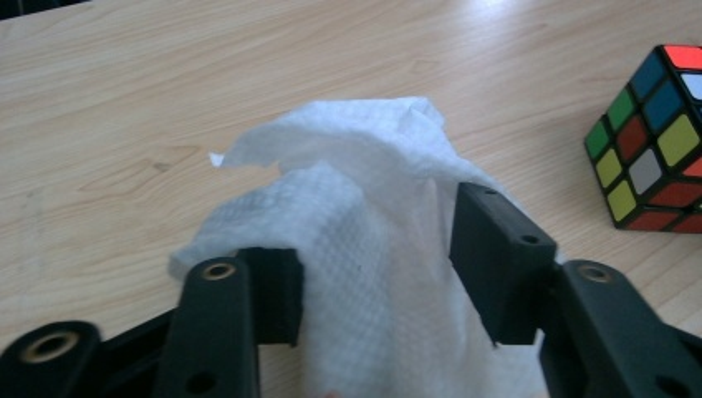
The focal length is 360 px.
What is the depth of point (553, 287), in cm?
7.2
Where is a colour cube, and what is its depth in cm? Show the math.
Position in the image: (644, 138)
Edge pixels: (643, 62), (643, 229)
Apparent size = 229 - 62 = 167 px
Real size ≈ 7.2 cm
Distance = focal length × real size / apparent size = 360 × 7.2 / 167 = 15.5 cm
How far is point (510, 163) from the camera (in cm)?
18.6
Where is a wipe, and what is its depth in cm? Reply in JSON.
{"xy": [413, 332], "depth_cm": 11.9}
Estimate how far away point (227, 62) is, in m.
0.239
